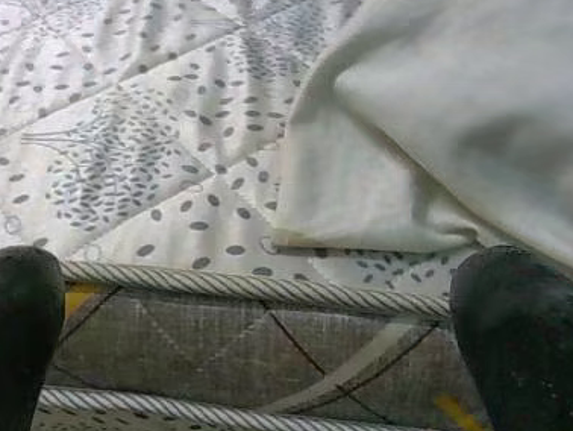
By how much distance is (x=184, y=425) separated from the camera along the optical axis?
321 millimetres

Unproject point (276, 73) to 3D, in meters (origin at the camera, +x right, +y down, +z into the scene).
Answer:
(-0.007, -0.085, 0.379)

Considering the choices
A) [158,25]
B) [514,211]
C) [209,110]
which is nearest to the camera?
[514,211]

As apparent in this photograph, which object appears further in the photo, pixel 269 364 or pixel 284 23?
pixel 284 23

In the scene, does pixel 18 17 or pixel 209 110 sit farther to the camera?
pixel 18 17

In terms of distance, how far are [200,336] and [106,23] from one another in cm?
24.5

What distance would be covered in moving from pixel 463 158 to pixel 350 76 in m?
0.062

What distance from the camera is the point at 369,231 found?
0.958ft

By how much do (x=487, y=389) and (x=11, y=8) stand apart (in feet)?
1.450

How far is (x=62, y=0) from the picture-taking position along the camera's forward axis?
435 mm

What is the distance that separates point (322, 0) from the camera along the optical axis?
436 millimetres

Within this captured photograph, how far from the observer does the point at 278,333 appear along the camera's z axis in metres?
0.274

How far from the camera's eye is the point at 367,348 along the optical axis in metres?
0.273

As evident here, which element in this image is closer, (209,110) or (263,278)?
(263,278)

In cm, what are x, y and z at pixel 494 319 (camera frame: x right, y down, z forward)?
(2.9, 1.5, 8.9)

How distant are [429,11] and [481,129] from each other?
0.054 meters

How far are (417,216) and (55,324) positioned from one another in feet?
0.741

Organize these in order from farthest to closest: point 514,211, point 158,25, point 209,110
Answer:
point 158,25
point 209,110
point 514,211

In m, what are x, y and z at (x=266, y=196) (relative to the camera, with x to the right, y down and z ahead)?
(-0.011, -0.009, 0.312)

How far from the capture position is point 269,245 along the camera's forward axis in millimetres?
291

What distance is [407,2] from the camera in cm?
27.1

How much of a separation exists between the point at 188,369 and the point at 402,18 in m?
0.182

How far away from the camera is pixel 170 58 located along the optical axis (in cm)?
38.7
